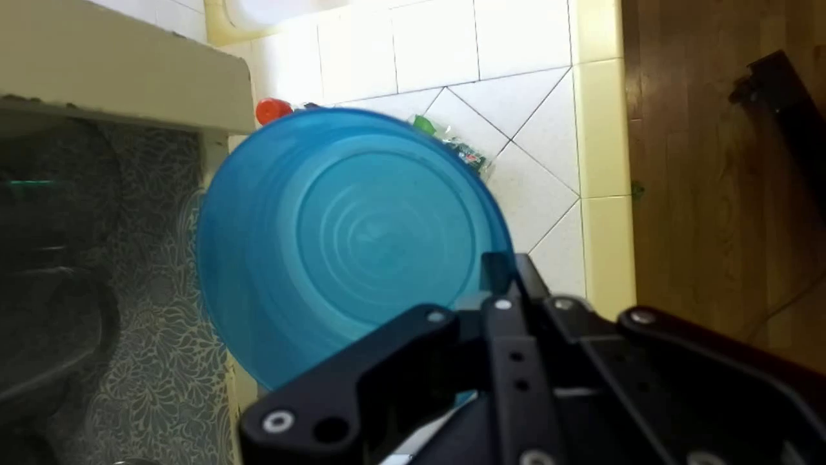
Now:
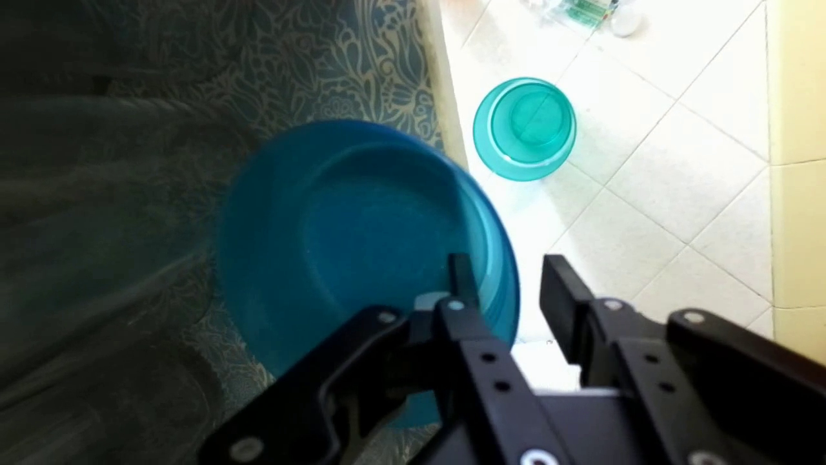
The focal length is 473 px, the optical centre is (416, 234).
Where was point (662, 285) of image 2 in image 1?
hidden
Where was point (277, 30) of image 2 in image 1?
[131, 229]
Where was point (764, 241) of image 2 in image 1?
hidden
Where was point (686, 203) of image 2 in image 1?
hidden
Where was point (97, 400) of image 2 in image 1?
out of view
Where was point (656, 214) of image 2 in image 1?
hidden
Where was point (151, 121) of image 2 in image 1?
[25, 285]
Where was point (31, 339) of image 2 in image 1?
out of view
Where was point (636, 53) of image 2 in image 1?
hidden
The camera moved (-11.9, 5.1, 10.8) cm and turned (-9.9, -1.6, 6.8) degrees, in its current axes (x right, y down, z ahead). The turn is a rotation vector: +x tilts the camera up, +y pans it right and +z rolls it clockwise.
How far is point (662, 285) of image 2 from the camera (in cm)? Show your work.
Same point in image 1: hidden, so can't triangulate
Depth by eye ≈ 53.5 cm
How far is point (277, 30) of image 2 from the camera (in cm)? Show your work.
Same point in image 1: (131, 229)
Lens distortion: small
With the camera's turn undone = (131, 229) rotated by (9.9, 1.6, -6.8) degrees = (142, 180)
Disparity in y = 180 − 30 = 150 px
Pixels from centre = 180 − 234 = -54 px
Depth = (focal length × move down − pixels from centre × move ahead) / disparity = (473 × 5.1 − (-54) × 10.8) / 150 = (2412.3 − (-583.2)) / 150 = 2995.5 / 150 = 20.0 cm
